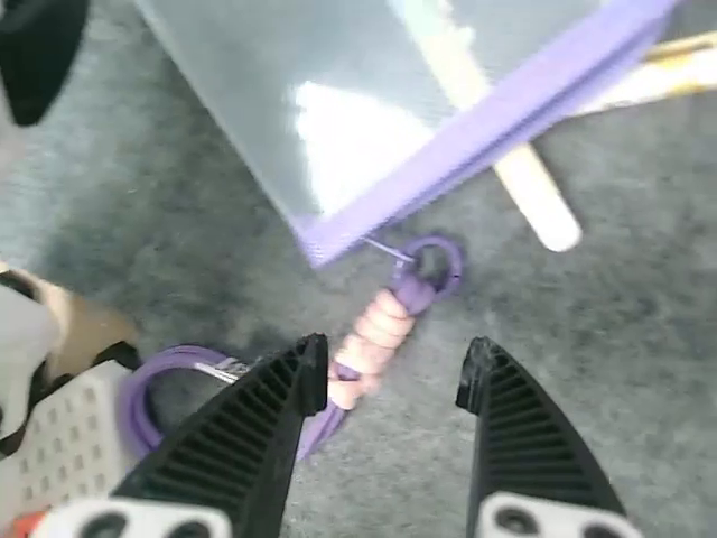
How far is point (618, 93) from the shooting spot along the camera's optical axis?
0.145 m

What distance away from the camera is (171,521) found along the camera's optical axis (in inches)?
2.74

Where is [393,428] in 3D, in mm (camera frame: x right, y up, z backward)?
(8, -55, -175)

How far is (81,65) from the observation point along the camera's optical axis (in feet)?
0.590

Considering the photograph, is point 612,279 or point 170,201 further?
point 170,201

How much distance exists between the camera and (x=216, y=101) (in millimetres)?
172

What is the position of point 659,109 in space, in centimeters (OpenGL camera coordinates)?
(8.7, 4.8, -15.2)

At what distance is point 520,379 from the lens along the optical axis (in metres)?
0.113

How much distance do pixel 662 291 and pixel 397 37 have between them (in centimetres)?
11.5

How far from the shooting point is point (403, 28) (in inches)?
6.29

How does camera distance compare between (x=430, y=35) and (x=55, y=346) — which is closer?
(x=430, y=35)

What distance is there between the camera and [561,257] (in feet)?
0.528

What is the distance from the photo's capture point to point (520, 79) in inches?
4.73

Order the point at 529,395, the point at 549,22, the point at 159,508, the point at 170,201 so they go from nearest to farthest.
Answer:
the point at 159,508
the point at 529,395
the point at 549,22
the point at 170,201

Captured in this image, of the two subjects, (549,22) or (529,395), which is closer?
(529,395)

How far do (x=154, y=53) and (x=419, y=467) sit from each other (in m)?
0.170

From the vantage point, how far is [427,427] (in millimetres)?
173

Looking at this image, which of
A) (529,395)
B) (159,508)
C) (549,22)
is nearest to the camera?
(159,508)

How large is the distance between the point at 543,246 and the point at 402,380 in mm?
64

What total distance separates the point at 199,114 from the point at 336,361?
0.318ft

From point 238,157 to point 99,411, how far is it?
0.104 m

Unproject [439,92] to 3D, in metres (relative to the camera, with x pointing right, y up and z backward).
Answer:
(0.022, 0.056, -0.159)

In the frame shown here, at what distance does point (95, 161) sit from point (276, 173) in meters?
0.068
